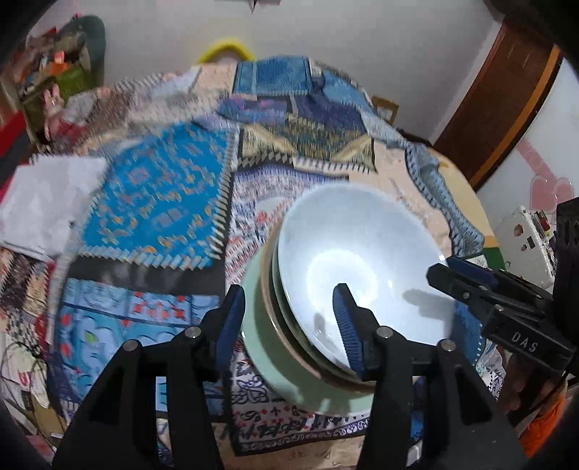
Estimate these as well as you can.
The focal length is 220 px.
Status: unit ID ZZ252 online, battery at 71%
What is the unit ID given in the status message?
ZZ252
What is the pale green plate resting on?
A patchwork cloth
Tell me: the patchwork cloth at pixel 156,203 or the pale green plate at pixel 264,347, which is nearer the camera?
pale green plate
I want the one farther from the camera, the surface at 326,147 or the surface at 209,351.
surface at 326,147
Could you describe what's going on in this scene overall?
Black robot gripper parts reach in from the bottom and right towards some tilted dishes, including a white one. They are over a surface covered with a busy patchwork cloth. A pale wall and a brown door are visible in the background.
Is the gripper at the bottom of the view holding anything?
Its black fingers are right in front of the white dish, but it isn't clear whether they are gripping it.
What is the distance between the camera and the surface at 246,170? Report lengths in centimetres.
29.5
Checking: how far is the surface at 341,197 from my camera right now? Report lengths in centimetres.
16.1
